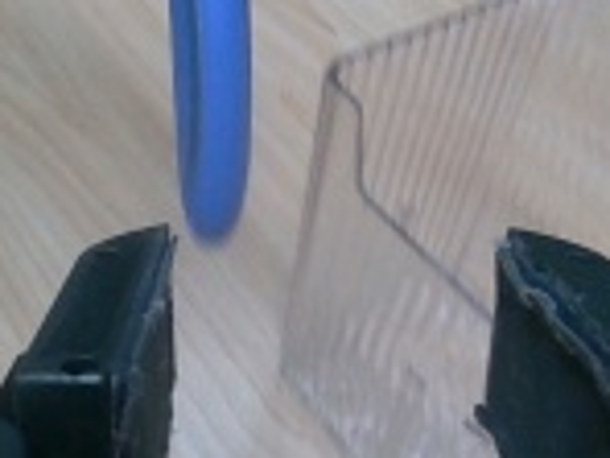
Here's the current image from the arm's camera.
Estimate how far from the lens point <105, 88> is.
=> Approximately 0.371 m.
Camera-to-point <476, 435> range?
=> About 0.202 m from the camera.
Find the distance between point <513, 92> and the camera.
=> It's about 0.258 m away.
the depth at point <488, 121>?
=> Its depth is about 0.259 m.
Depth-wise, which is further back, point <265, 398> or point <30, 187>?
=> Point <30, 187> is the farther one.
Depth of point <35, 134> from the viewer?
=> About 0.341 m from the camera.
